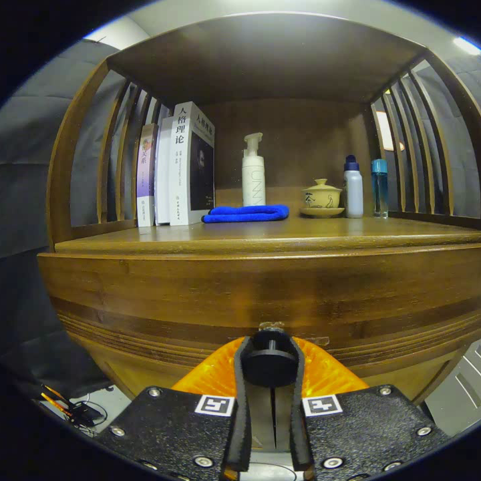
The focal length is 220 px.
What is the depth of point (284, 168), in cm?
48.8
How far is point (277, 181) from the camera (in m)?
0.496
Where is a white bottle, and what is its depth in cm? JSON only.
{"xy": [252, 161], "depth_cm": 38.3}
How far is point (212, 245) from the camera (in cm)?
17.2
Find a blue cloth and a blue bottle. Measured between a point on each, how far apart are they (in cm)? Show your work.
Blue cloth: pixel (255, 212), depth ~ 35.9 cm
Blue bottle: pixel (380, 166), depth ~ 38.1 cm
Gap in the image plane ~ 28.3 cm
Depth gap = 38.1 - 35.9 = 2.2 cm
Total distance = sqrt(gap in the image plane**2 + depth gap**2) = sqrt(28.3**2 + 2.2**2) = 28.4 cm
